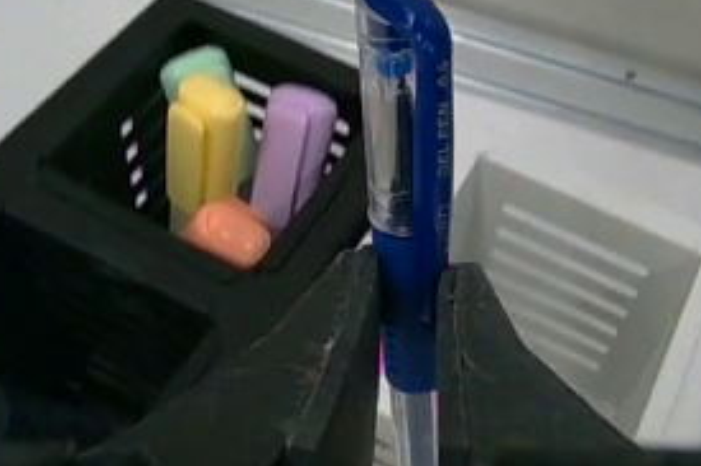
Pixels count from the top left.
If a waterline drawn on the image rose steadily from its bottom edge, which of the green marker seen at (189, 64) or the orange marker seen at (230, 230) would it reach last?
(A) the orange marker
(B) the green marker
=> B
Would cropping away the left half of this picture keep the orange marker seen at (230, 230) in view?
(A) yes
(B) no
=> B
